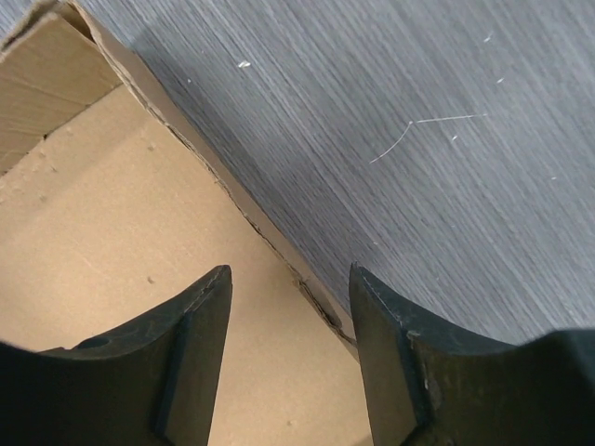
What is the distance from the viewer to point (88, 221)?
7.45 inches

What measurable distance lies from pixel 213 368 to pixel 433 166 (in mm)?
142

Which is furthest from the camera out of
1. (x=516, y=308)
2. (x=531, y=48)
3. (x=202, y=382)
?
(x=516, y=308)

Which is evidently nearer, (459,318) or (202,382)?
(202,382)

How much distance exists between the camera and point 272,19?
0.571ft

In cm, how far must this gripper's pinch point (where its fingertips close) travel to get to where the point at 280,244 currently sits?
3.4

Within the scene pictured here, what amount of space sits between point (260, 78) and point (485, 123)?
4.51 inches

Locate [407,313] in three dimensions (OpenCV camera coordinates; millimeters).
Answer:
(29, 22, 92)

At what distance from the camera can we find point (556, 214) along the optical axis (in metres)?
0.189

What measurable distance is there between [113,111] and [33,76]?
0.149 feet

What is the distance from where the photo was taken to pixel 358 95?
0.180 metres

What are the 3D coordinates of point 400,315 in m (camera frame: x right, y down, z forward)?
(0.027, 0.022, 0.091)

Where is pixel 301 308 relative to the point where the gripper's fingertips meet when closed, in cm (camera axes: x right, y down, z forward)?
(0.7, 2.6, 4.8)

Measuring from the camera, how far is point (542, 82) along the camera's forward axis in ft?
0.586

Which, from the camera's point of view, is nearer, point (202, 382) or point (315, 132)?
point (202, 382)

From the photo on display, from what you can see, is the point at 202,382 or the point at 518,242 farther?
the point at 518,242

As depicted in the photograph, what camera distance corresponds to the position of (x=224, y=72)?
17.8 centimetres

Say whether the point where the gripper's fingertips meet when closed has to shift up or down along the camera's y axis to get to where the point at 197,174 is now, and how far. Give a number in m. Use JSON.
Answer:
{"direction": "up", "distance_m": 0.045}

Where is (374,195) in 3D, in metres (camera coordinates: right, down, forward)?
(0.042, -0.016, 0.188)

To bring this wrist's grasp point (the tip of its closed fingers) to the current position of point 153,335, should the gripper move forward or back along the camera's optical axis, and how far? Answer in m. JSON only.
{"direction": "back", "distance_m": 0.072}

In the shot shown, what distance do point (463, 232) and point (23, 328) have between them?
244mm

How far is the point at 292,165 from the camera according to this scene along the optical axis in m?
0.185

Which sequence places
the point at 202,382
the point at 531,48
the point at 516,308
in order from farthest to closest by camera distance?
the point at 516,308 → the point at 531,48 → the point at 202,382

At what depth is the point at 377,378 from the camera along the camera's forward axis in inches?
3.86

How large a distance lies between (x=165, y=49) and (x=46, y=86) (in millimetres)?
57

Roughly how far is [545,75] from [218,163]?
0.543 ft

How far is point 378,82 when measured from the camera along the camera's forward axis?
179 millimetres
